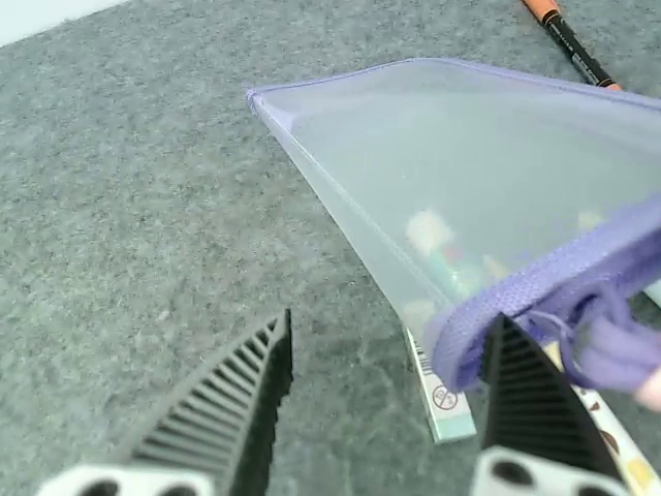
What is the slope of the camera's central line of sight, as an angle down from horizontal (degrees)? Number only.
59
